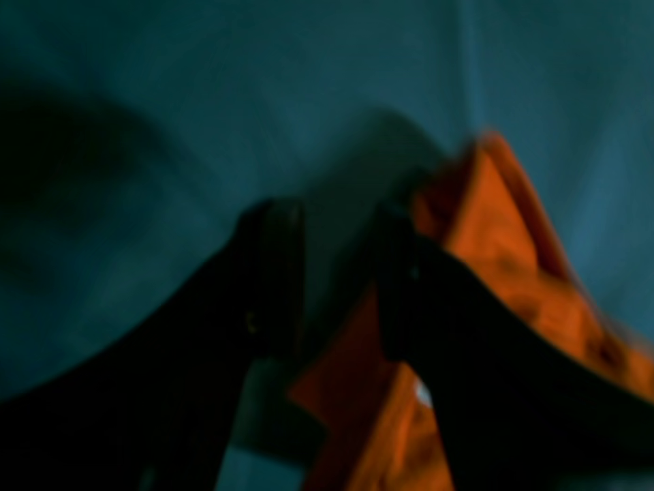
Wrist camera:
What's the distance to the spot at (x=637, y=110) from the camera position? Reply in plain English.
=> In camera coordinates, the spot at (x=637, y=110) has a depth of 0.203m.
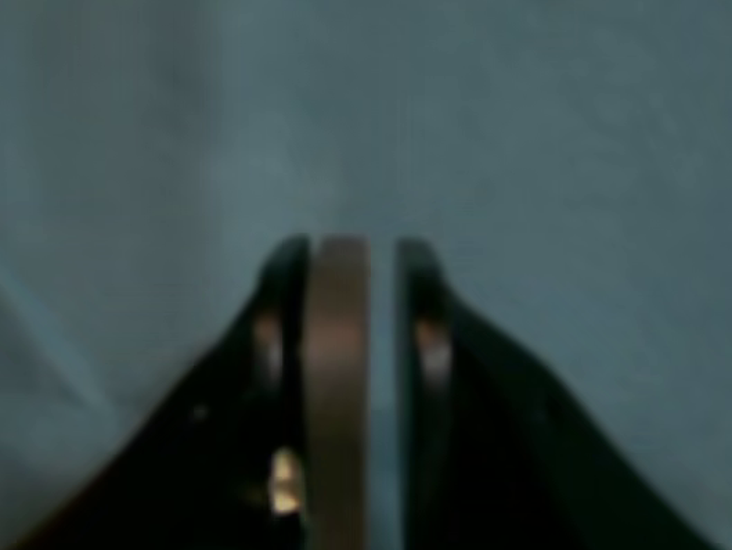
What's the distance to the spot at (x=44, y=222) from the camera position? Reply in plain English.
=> In camera coordinates, the spot at (x=44, y=222) has a depth of 0.181m.
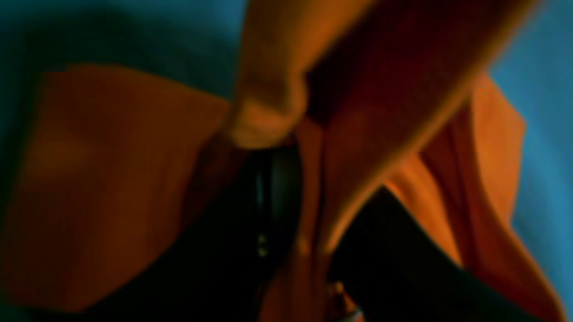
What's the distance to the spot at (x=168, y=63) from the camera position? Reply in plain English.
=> In camera coordinates, the spot at (x=168, y=63) has a depth of 0.188m.
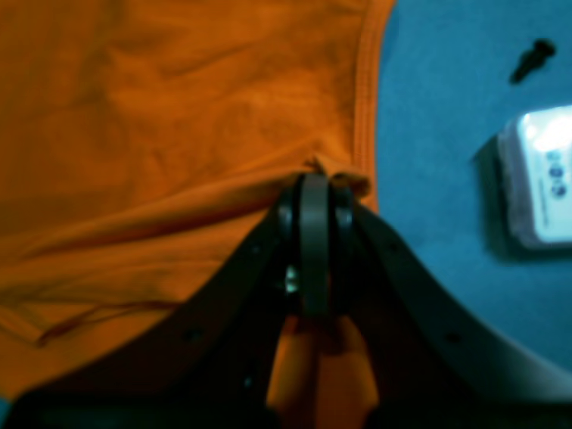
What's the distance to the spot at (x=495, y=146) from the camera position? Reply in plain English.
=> In camera coordinates, the spot at (x=495, y=146) has a depth of 0.122m.
